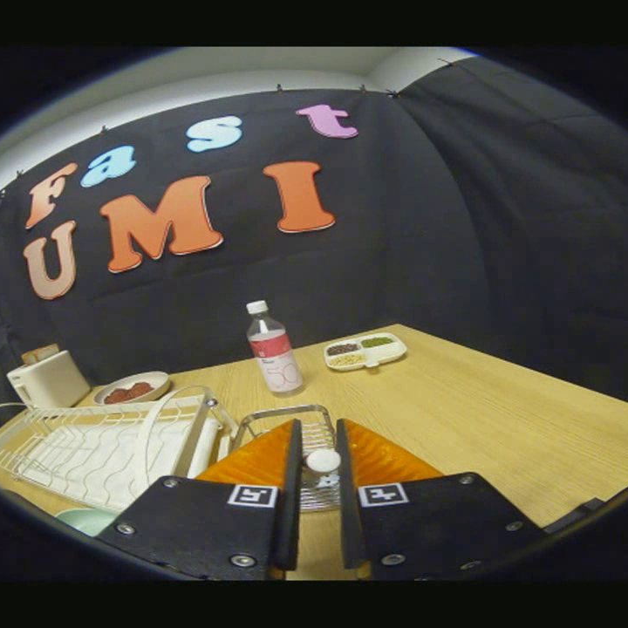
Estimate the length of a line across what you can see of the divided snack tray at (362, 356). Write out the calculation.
Physical size ≈ 16.4 cm
Edge pixels: (325, 359), (404, 343)
Size in the image = √((404 − 325)² + (359 − 343)²) = 81 px
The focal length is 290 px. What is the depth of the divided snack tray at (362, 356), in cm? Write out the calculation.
Depth = focal length × physical size / size in the image = 290 × 16.4 / 81 = 58.7 cm
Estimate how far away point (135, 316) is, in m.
0.654
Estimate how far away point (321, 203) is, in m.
0.672
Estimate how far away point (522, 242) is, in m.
0.595
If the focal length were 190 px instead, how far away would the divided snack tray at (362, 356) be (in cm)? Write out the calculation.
Depth = focal length × physical size / size in the image = 190 × 16.4 / 81 = 38.5 cm
